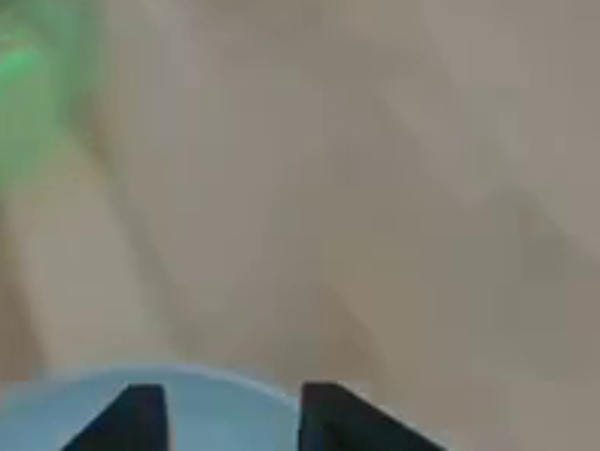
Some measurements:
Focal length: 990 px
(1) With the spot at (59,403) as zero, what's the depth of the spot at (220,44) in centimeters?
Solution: 8.9 centimetres
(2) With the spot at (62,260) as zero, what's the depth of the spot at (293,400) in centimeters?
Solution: -6.3 centimetres
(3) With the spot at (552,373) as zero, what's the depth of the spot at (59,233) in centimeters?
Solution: 7.8 centimetres
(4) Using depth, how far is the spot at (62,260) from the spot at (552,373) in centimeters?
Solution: 16.7 centimetres
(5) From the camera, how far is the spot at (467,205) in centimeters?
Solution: 30.7 centimetres
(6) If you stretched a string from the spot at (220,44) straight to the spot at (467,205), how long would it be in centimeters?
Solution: 12.8 centimetres
